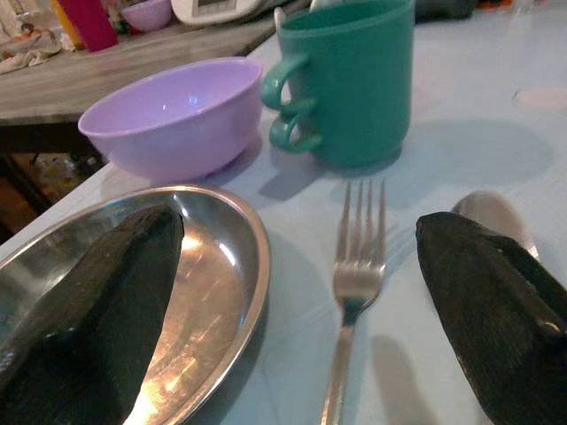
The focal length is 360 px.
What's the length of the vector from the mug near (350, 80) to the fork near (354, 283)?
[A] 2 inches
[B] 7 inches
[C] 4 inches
C
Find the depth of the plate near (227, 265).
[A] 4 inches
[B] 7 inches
B
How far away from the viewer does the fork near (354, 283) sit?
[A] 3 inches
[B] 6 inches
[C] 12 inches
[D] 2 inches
B
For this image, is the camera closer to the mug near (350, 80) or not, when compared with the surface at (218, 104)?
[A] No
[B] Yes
B
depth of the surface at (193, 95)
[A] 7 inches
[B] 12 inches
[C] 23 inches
B
